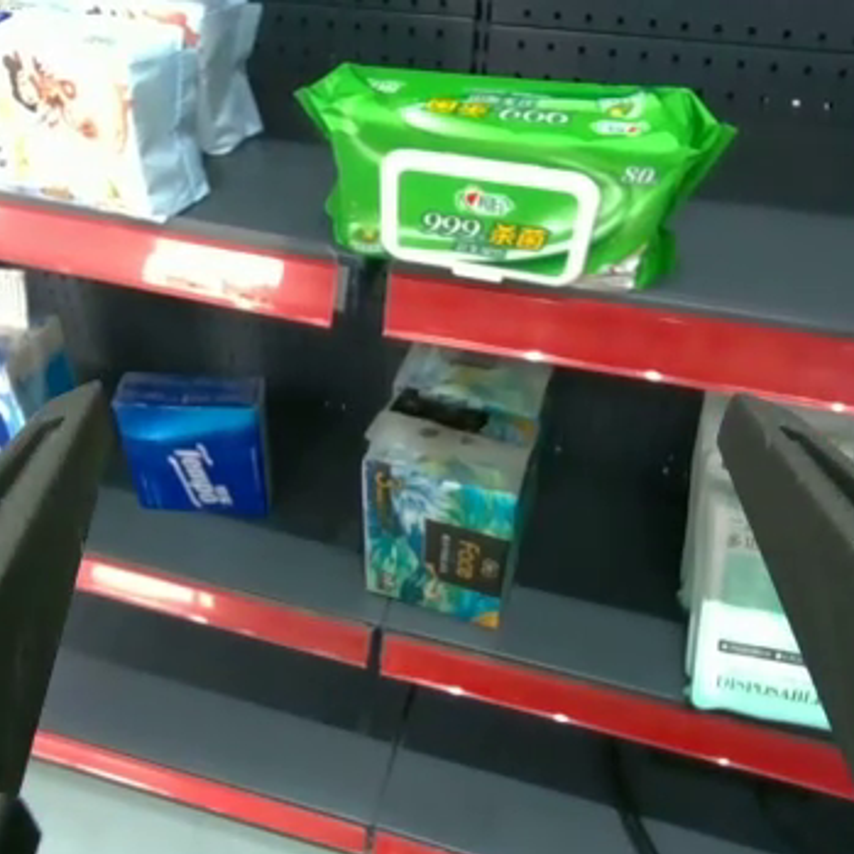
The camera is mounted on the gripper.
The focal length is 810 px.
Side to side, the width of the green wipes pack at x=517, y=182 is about 0.106 m.
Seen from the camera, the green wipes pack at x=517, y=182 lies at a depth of 0.416 m.
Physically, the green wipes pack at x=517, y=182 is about 0.185 m in length.
